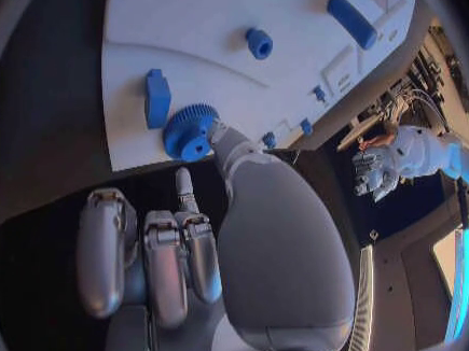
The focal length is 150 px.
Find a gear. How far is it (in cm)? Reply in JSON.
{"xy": [192, 131], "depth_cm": 12.0}
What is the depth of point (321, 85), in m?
0.168
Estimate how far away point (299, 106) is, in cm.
20.0
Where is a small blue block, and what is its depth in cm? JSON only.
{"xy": [155, 99], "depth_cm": 6.5}
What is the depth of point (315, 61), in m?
0.117
